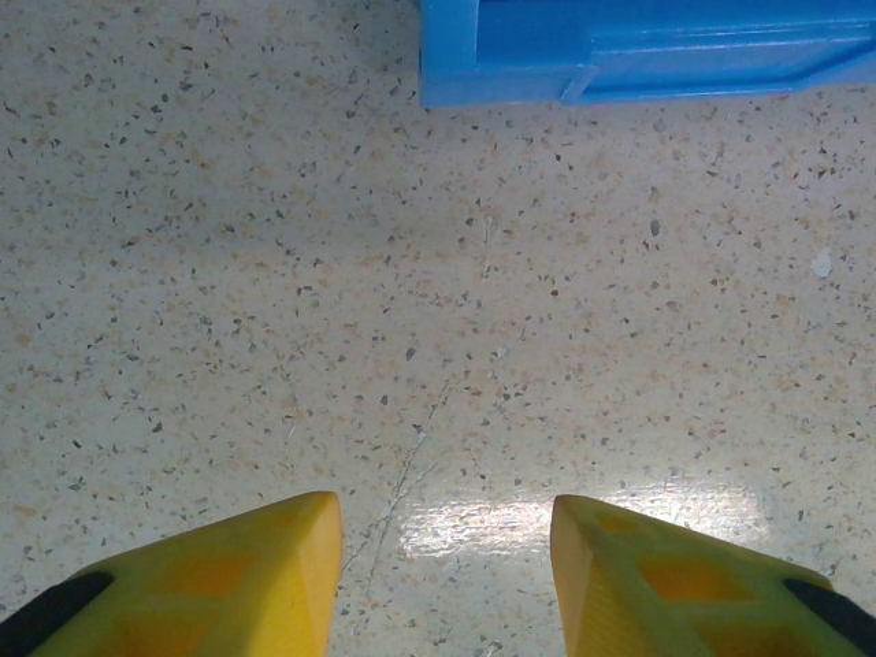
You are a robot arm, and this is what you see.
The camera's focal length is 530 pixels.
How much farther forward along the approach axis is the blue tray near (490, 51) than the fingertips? 68 mm
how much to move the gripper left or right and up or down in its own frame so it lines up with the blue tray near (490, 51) right: 9 mm; up: 74 mm
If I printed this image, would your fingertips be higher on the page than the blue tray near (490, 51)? no
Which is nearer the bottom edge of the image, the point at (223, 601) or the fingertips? the point at (223, 601)
